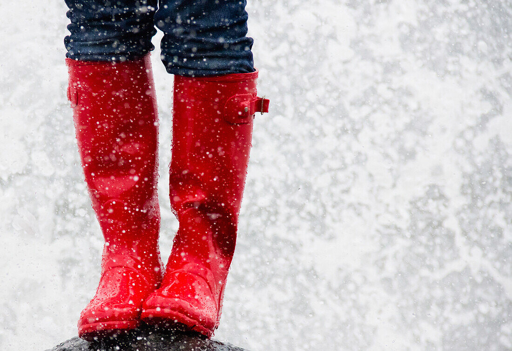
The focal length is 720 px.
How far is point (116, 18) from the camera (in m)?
1.02
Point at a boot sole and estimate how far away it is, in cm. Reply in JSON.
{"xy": [174, 321], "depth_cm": 98.6}
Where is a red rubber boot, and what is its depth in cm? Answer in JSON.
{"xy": [119, 186], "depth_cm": 109.7}
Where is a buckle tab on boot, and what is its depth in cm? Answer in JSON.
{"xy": [244, 108], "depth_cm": 105.6}
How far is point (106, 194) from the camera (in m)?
1.10
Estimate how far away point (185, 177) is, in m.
1.07
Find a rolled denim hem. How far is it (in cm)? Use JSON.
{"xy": [108, 56], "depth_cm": 105.2}
